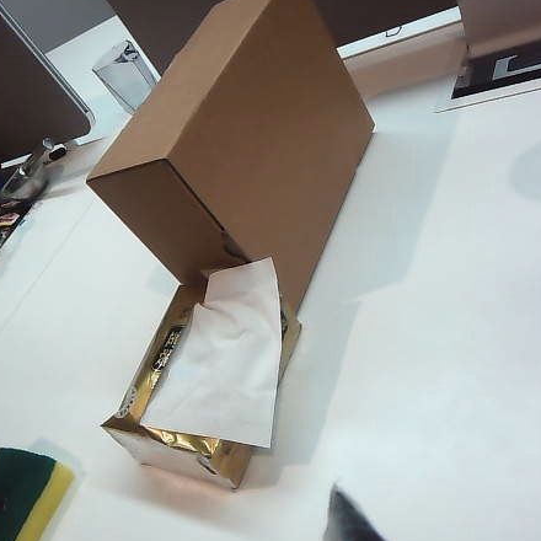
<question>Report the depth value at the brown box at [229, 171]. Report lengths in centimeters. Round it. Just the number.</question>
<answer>39</answer>
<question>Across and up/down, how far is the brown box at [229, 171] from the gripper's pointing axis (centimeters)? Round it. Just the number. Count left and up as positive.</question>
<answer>(-2, -6)</answer>
